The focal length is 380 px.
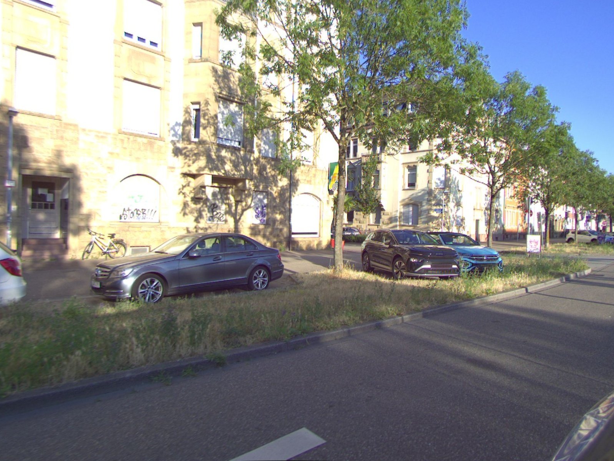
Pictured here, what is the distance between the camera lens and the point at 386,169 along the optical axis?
40024mm

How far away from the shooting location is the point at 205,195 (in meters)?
17.2

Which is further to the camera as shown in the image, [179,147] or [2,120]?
[179,147]

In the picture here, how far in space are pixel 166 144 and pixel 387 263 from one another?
10.5 metres

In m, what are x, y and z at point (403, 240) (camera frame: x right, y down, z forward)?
(3.66, 0.37, 14.77)

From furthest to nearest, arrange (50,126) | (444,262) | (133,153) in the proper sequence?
(133,153) → (50,126) → (444,262)

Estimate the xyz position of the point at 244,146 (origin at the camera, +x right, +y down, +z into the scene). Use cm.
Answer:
(-299, -384, 1806)

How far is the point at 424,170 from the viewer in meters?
37.5

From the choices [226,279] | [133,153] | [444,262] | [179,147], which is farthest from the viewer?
[179,147]

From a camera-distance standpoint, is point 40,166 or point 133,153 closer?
point 40,166

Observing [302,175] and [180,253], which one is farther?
[302,175]

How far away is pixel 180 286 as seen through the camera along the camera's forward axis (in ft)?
25.6

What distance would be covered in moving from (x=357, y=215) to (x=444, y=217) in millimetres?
11966

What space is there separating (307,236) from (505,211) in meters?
35.6

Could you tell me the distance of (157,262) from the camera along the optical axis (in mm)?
7464

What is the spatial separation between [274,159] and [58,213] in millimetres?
10504

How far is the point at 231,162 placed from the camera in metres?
17.5

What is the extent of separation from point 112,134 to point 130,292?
31.7 ft

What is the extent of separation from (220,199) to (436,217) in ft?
81.1

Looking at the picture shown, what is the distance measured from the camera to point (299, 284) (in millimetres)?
9334

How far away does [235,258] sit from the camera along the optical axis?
28.6 feet

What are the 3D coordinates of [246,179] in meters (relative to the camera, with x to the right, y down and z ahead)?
(-2.96, -2.40, 18.31)

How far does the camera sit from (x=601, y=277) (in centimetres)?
1286
